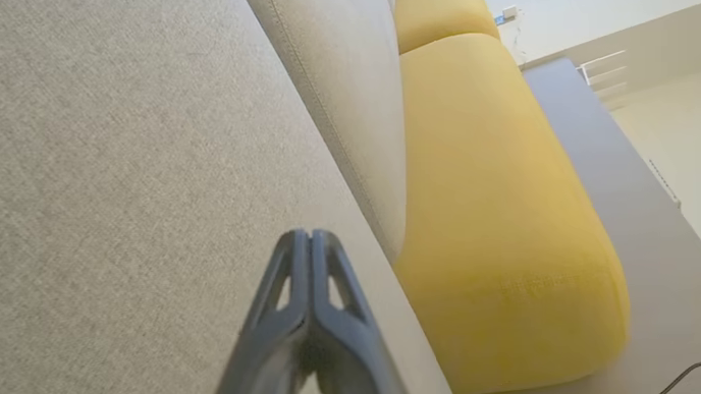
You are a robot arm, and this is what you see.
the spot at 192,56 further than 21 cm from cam yep
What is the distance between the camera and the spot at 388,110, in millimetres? around 989 mm
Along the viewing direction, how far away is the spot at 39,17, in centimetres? around 18.2 cm
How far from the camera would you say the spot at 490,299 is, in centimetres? around 85.9 cm
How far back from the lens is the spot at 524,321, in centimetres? around 86.6 cm
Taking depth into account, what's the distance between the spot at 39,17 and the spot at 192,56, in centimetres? around 10.2 cm
